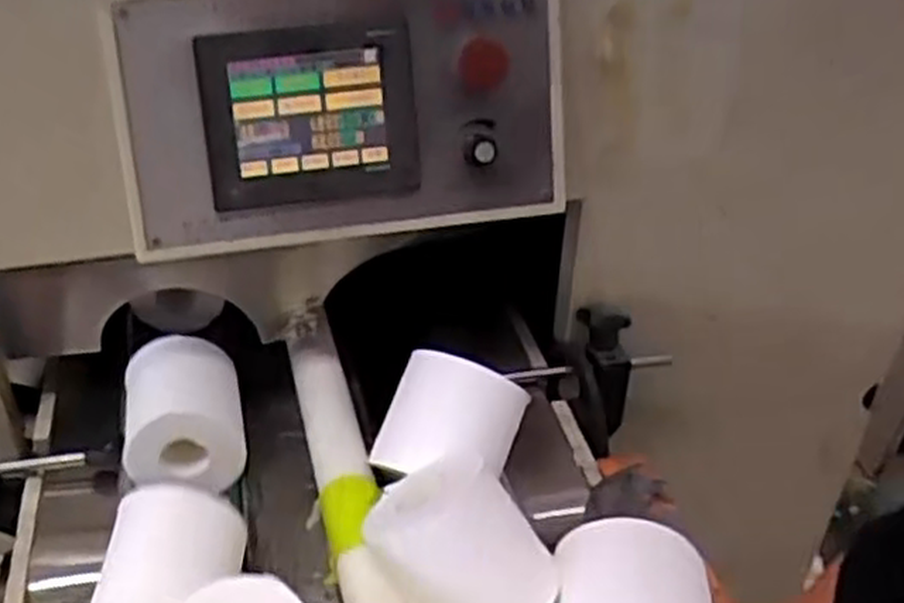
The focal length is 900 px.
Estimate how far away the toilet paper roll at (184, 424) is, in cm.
80.7
